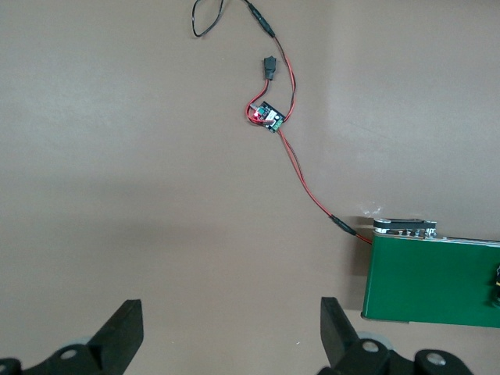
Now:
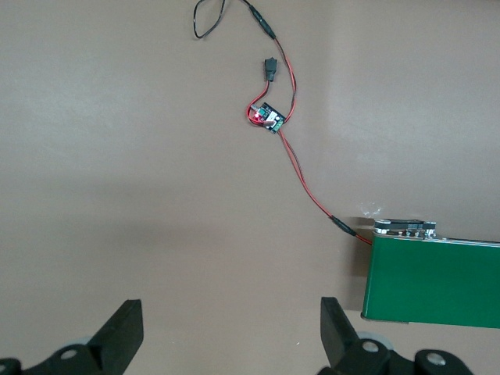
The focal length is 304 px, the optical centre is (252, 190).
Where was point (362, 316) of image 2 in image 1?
[363, 315]
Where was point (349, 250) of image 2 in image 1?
[349, 249]
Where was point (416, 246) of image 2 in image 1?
[416, 245]
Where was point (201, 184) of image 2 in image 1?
[200, 184]
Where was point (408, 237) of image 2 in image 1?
[408, 237]
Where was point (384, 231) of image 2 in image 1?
[384, 231]
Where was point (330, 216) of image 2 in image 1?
[329, 216]
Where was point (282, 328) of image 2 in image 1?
[282, 328]
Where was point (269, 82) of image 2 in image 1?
[268, 81]
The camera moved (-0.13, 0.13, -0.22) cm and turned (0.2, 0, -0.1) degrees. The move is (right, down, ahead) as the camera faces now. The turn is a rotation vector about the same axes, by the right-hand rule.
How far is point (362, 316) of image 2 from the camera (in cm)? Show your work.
In image 1: (363, 315)
Lens distortion: small
Corrected for the turn = (363, 315) rotated by (-0.2, 0, 0.1) degrees = (363, 316)
Parallax in x = 363 − 362 = 1 px, too small to triangulate
Depth by eye ≈ 53.9 cm
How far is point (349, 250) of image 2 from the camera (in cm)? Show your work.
In image 1: (349, 249)
Lens distortion: small
Corrected for the turn = (349, 249) rotated by (-0.2, 0, 0.1) degrees = (349, 250)
Parallax in x = 349 − 349 = 0 px, too small to triangulate
Depth by eye ≈ 58.5 cm
